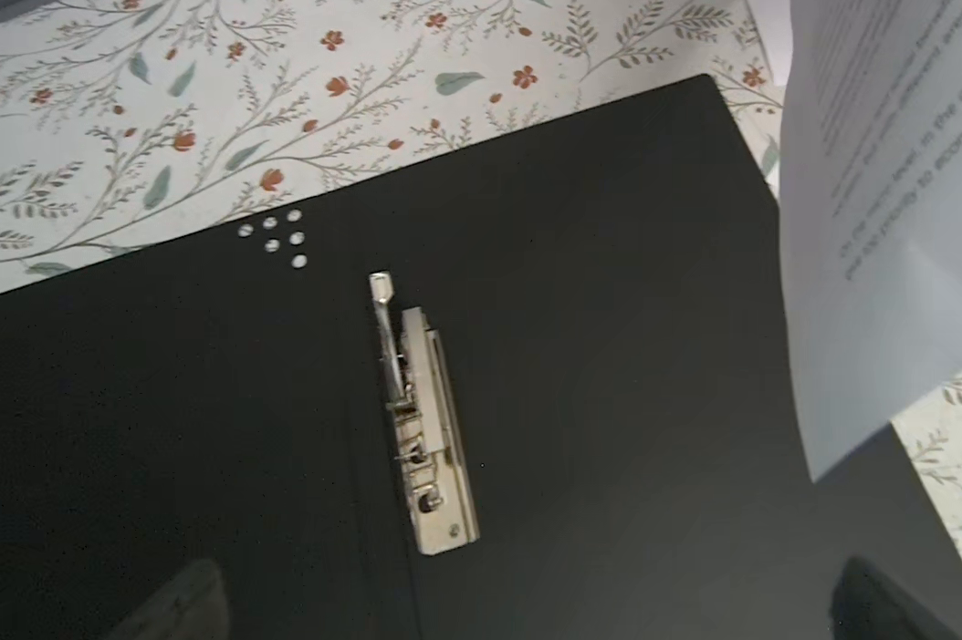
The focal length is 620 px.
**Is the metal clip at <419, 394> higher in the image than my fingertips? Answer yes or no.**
yes

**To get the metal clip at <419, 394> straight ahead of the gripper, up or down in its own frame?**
down

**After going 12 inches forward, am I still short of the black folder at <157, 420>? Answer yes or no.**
no

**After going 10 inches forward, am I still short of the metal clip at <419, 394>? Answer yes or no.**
no

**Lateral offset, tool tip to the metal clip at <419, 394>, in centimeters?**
5.1 centimeters to the left

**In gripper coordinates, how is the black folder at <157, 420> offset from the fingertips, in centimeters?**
19.4 centimeters to the left, 13.7 centimeters down, 19.5 centimeters forward

